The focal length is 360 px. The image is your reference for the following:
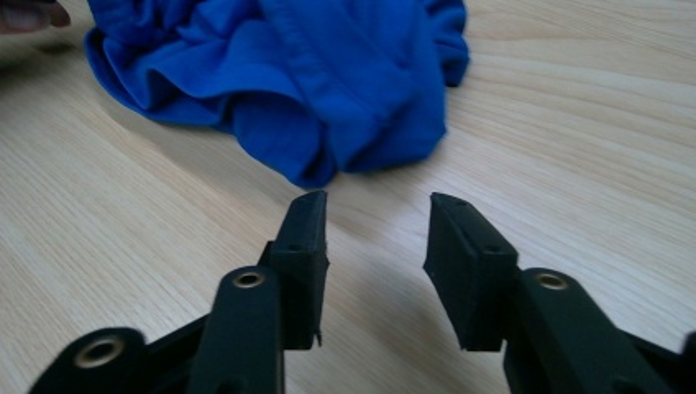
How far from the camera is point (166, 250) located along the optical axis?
5.63 inches

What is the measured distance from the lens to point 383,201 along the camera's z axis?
5.56 inches

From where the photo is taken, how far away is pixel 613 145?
14.0 cm

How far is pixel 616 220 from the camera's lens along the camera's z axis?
0.126 meters

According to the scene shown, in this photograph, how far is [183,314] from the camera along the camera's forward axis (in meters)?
0.128

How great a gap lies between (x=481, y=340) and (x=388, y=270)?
53mm

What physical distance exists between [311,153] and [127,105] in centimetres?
10.8

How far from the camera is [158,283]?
0.135m

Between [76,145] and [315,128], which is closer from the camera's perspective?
[315,128]

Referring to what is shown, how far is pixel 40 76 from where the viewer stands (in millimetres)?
215

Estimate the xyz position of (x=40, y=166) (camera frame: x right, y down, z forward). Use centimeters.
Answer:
(-15.4, -1.6, 17.8)

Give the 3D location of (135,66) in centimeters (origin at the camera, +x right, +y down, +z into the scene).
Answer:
(-10.6, -6.6, 17.7)

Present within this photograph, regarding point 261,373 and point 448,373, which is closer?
point 261,373

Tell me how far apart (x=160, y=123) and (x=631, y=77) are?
222 millimetres

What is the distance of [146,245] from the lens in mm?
145

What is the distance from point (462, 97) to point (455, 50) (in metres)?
0.021

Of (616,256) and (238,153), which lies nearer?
(616,256)

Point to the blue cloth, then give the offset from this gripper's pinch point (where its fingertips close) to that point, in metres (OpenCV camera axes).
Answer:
[329, 74], offset (-0.015, -0.048, 0.002)
